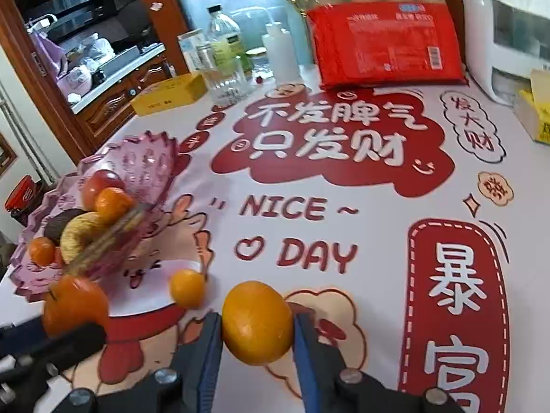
Operator: Before the grasp: does the smooth orange fit within a 70mm grip aperture?
Robot: Yes
Operator: Depth to the bowl, please. Roughly is fine.
Robot: Depth: 368mm.
Operator: Planning a pinch grasp: is the small mandarin narrower than the 16mm finger gap?
Robot: No
Operator: Give the depth of the red package relative to the camera. Roughly is fine.
Robot: Approximately 368mm.
